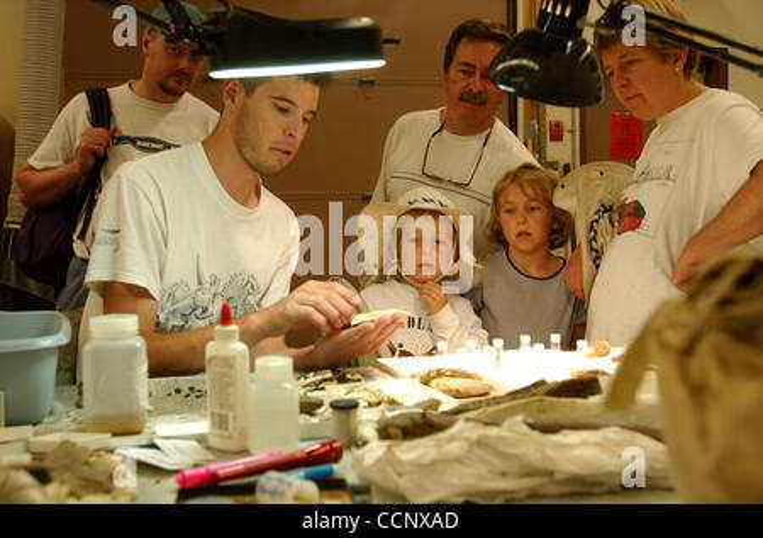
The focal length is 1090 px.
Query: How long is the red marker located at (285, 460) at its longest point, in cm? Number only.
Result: 14
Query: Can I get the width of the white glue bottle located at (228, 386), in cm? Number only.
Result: 5
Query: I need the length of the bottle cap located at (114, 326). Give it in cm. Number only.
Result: 5
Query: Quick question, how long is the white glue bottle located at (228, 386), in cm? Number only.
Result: 16
